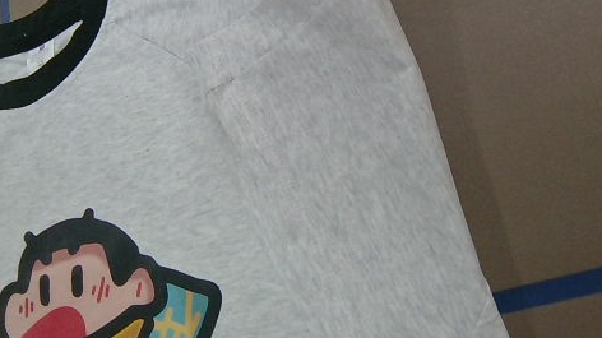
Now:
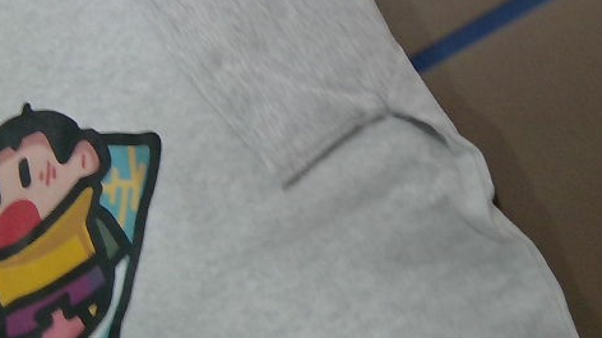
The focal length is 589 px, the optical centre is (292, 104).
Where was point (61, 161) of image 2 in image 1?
[116, 282]
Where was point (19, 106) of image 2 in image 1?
[82, 209]
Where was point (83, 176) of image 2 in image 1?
[136, 305]
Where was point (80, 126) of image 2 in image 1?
[141, 252]
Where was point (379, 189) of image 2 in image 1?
out of view
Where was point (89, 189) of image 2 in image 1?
[141, 321]
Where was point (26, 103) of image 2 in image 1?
[89, 209]
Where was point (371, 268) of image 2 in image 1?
out of view
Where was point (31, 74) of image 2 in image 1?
[98, 181]
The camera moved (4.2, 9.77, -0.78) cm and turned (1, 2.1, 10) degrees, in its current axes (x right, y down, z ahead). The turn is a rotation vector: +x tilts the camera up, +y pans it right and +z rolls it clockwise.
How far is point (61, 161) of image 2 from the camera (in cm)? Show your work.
In image 1: (116, 282)
Lens distortion: small
With the camera's turn undone = (116, 282) rotated by (-1, -2.1, -10) degrees = (126, 326)
Shift in y = 326 − 161 = 165 px
Pixels from centre = 326 − 104 = 222 px
Depth = (focal length × move down − pixels from centre × move ahead) / shift = (589 × 9.77 − 222 × (-0.78)) / 165 = (5754.53 − (-173.16)) / 165 = 5927.69 / 165 = 35.9 cm
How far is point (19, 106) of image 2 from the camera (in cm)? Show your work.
In image 1: (82, 209)
Lens distortion: small
With the camera's turn undone = (82, 209) rotated by (-1, -2.1, -10) degrees = (79, 258)
Shift in y = 258 − 106 = 152 px
Pixels from centre = 258 − 104 = 154 px
Depth = (focal length × move down − pixels from centre × move ahead) / shift = (589 × 9.77 − 154 × (-0.78)) / 152 = (5754.53 − (-120.12)) / 152 = 5874.65 / 152 = 38.6 cm
